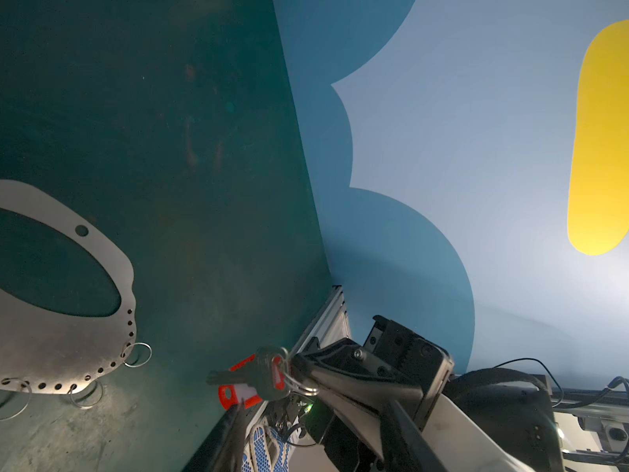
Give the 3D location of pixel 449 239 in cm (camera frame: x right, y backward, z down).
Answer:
(30.9, -61.0, 1.2)

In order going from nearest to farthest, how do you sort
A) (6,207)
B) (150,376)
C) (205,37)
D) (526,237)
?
(6,207) → (150,376) → (205,37) → (526,237)

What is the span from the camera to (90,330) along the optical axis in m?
0.21

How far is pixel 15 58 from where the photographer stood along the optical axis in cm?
20.0

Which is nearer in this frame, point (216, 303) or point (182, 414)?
point (182, 414)

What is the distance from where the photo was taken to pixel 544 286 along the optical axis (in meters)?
0.57

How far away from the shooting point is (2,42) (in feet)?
0.64

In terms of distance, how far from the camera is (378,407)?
13.5cm

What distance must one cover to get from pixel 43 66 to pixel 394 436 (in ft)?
1.06

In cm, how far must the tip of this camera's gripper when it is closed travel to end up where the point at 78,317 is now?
22.0

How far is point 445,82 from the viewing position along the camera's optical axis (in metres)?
0.54

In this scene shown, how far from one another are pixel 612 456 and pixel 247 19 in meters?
1.03

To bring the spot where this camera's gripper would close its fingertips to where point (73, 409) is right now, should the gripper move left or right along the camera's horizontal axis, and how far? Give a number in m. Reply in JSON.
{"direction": "left", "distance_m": 0.185}

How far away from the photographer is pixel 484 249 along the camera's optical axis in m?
0.59

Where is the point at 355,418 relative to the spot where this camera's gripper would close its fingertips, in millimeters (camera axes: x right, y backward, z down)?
(23, -43, 30)

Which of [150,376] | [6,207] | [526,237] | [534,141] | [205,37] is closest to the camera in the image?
[6,207]

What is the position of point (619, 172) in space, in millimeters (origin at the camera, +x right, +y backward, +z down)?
(537, -482, -102)

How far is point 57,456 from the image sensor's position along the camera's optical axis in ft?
0.58

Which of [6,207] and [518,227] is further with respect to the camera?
[518,227]

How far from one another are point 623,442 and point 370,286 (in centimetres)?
62.4

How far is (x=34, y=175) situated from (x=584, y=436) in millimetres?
1051

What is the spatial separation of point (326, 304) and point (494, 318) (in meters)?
0.41

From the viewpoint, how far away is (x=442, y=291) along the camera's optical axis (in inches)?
25.48

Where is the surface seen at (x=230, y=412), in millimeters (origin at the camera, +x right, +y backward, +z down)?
(-27, -80, 53)

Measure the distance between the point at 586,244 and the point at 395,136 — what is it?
1.388ft

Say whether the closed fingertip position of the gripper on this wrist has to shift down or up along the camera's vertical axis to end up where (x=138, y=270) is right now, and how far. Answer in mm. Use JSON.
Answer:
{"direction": "up", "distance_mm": 28}

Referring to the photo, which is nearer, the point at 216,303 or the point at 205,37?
the point at 216,303
